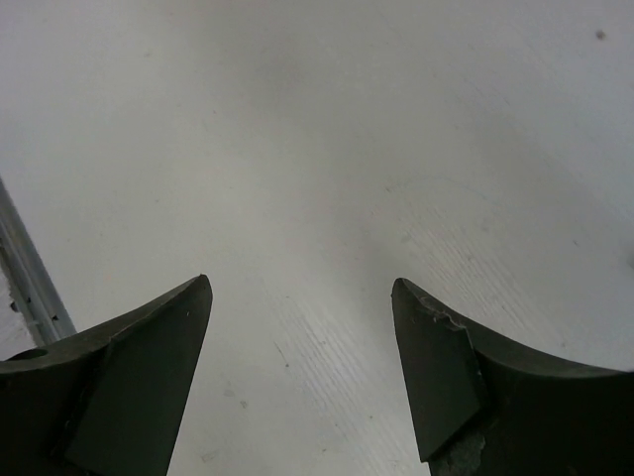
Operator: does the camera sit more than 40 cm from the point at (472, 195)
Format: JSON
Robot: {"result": false}
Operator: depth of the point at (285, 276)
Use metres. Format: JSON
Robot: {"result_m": 0.308}
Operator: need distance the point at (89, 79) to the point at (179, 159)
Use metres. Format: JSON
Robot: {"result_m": 0.141}
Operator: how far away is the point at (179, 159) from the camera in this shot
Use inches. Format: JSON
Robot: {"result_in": 13.6}
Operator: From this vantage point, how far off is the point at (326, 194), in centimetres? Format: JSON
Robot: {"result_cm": 30.7}
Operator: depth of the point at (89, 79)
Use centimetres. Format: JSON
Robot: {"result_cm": 38.2}
